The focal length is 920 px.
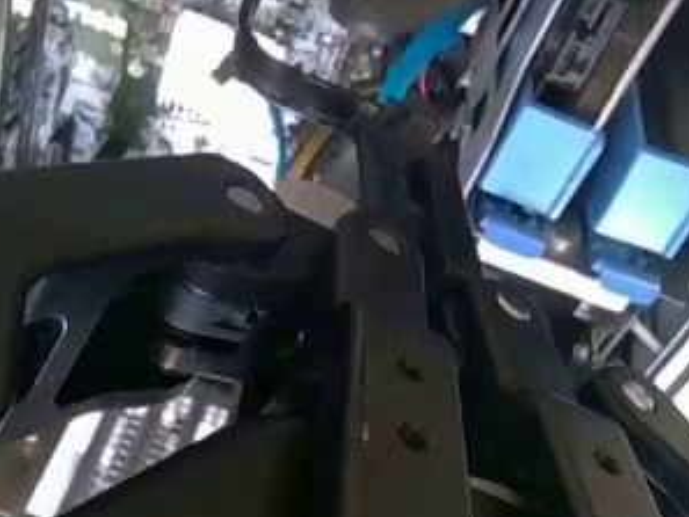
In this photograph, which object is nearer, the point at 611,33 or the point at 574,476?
the point at 574,476

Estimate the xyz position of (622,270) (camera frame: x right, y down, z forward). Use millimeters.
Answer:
(71, 3, 231)

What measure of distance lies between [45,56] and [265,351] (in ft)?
1.017

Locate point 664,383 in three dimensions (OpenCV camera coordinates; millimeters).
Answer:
(85, 33, 244)

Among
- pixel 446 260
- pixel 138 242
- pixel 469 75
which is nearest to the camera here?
pixel 138 242

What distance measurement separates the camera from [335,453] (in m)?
0.081

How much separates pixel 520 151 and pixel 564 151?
1.0 cm

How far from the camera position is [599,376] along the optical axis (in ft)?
0.383

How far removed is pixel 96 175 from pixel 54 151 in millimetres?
324

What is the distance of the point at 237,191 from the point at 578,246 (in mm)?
148

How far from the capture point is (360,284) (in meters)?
0.105

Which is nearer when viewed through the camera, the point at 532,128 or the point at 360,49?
the point at 532,128

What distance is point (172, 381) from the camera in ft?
0.354

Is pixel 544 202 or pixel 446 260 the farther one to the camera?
pixel 544 202

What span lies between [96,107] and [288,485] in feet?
1.115

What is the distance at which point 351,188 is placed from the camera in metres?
0.138

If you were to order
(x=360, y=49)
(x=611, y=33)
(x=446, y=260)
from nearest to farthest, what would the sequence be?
(x=446, y=260) < (x=611, y=33) < (x=360, y=49)

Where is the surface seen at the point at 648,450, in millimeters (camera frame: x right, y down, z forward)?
(36, 23, 110)

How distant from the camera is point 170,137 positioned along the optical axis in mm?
400

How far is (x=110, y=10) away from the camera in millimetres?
367

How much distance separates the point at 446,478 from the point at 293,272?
0.037 meters

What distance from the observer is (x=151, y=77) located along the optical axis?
0.383m

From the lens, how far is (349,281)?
104mm
